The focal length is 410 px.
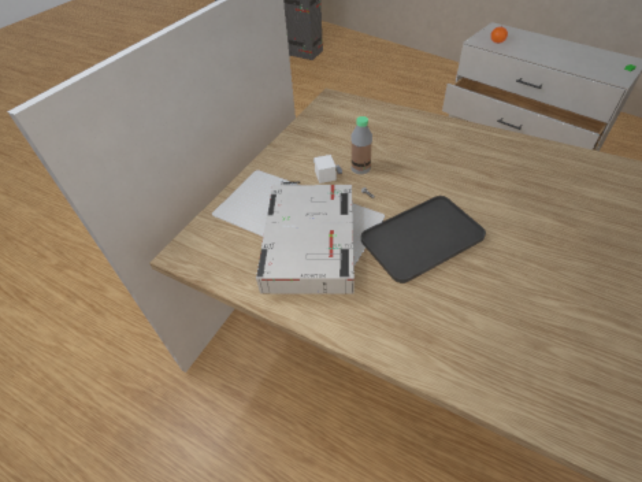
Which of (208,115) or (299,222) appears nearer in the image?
(299,222)

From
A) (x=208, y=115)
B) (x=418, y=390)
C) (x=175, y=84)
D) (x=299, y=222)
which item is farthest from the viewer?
(x=208, y=115)

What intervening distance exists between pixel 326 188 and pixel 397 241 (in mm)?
225

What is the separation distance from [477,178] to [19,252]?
2126 millimetres

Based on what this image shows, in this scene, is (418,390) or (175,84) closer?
(418,390)

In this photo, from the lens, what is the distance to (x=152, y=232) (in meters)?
1.186

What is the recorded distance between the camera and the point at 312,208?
1000 mm

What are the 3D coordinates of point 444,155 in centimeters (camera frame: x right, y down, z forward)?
(36.7, -25.4, 120.7)

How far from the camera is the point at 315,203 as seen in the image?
3.322 feet

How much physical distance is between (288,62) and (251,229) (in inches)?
30.63

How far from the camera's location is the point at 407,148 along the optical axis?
48.67 inches

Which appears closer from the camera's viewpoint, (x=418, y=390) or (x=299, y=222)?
(x=418, y=390)

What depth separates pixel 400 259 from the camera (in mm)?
956

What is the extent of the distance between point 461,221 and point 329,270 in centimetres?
38.3

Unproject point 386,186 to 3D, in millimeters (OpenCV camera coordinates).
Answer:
(182, -149, 1128)

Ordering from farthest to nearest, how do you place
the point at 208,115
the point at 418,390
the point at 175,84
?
the point at 208,115, the point at 175,84, the point at 418,390

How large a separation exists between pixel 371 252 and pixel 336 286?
13.7 cm

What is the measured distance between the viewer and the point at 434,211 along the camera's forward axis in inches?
41.37

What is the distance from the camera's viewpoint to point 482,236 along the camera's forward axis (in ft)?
3.247

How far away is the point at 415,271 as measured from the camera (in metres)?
0.931

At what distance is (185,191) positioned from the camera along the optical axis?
1247 mm

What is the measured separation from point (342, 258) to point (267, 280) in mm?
167

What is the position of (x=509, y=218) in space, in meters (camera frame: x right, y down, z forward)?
(0.477, -0.057, 1.030)
